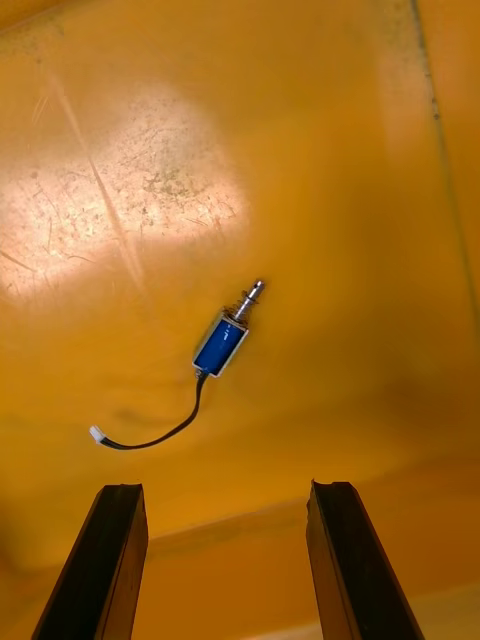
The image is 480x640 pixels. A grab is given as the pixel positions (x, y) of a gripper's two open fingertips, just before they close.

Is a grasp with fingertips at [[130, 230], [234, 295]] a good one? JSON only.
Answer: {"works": false, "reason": "misses"}

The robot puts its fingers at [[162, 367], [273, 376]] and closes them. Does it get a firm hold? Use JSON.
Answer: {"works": false, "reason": "slips"}

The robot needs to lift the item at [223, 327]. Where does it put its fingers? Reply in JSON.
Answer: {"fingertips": [[192, 314], [257, 353]]}

